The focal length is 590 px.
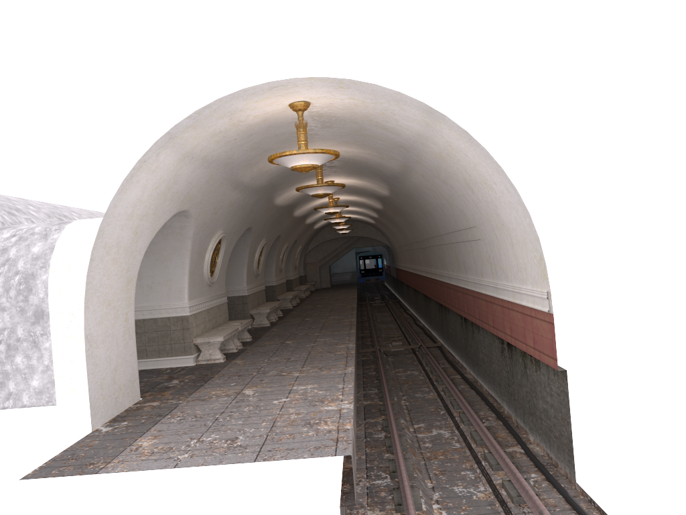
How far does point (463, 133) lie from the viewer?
7.21 metres

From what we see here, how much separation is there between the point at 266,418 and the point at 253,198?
7688 mm

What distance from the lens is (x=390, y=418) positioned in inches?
375

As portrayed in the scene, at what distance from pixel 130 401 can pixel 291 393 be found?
228 cm

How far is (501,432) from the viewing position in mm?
9078

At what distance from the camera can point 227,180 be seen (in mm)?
10925

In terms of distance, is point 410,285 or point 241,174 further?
point 410,285

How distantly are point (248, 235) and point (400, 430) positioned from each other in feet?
28.7

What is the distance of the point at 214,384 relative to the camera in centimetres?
941

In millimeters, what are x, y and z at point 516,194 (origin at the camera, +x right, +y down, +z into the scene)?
(2078, -757, 7102)

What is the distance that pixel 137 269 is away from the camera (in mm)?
8770

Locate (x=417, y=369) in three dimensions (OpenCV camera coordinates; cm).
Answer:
(189, 283, 1500)

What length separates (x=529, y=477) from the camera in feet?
23.7

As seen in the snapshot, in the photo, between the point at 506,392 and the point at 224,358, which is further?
the point at 224,358

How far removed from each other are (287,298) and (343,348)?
38.5 ft

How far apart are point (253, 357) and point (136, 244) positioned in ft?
13.5

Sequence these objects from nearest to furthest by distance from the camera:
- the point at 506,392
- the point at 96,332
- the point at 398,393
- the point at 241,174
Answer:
the point at 96,332 < the point at 506,392 < the point at 241,174 < the point at 398,393

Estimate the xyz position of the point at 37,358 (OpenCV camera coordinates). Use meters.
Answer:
(-4.54, 1.50, 8.83)

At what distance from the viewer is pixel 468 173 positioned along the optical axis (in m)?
8.49

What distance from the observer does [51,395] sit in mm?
8824

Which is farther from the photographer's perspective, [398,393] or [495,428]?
[398,393]

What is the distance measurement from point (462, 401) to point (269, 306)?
956cm

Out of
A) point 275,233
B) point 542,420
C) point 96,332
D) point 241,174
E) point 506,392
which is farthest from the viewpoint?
point 275,233
